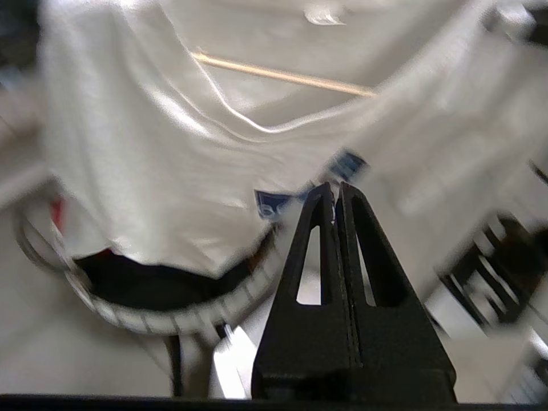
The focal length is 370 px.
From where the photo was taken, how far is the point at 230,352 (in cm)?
68.7

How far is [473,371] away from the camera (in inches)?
12.25

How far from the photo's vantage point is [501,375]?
0.286 meters

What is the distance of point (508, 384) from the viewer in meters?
0.276

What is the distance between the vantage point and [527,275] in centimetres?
55.7

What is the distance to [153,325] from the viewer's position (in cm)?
62.9

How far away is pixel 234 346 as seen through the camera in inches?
27.24
